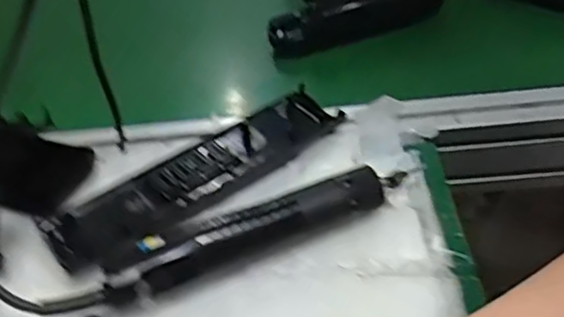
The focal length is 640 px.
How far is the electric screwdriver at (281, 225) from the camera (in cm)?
43.2
